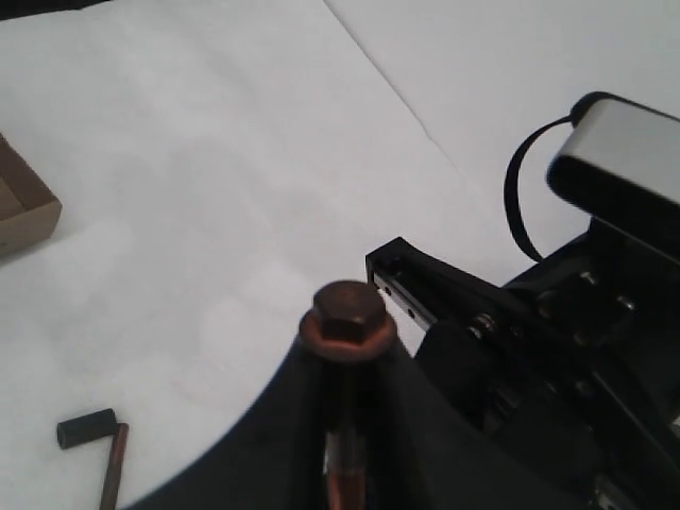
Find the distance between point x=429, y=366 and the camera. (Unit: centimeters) 16.3 cm
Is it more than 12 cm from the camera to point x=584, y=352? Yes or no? Yes
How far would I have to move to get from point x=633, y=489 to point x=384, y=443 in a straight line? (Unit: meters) 0.094 m
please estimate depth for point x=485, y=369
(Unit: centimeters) 16.2 cm
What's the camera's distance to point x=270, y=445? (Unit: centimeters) 7.3 cm
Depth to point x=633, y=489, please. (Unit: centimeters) 14.2 cm
